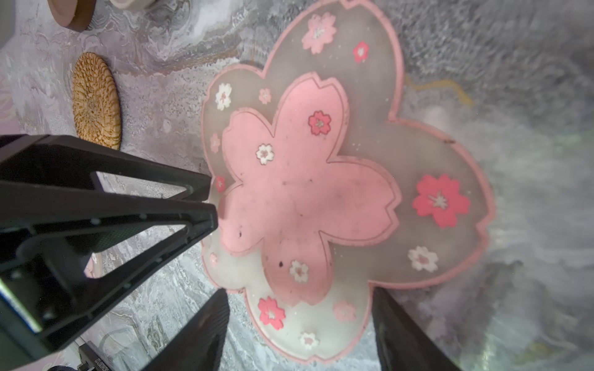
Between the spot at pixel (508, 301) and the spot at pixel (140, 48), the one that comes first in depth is the spot at pixel (508, 301).
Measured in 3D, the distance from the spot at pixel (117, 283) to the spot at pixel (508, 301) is 16 cm.
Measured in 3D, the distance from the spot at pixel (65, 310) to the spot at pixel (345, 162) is 13 cm.
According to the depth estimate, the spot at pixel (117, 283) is 10 cm from the camera.
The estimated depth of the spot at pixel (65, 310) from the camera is 9 cm.
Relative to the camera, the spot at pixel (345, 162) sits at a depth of 9 cm.
